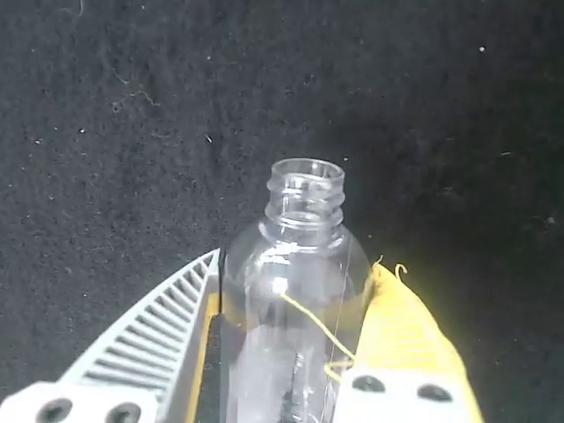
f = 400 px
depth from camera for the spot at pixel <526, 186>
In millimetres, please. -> Close to 119 mm.
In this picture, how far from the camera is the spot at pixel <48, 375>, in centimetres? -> I'd estimate 18.0 cm.
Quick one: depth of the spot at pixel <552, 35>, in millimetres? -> It's roughly 106 mm from the lens.
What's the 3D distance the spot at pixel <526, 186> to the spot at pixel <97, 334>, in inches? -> Roughly 6.5 in in a straight line.
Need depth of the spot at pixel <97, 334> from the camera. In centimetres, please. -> The depth is 16.7 cm.
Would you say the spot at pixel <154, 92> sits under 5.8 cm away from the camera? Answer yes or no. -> No.
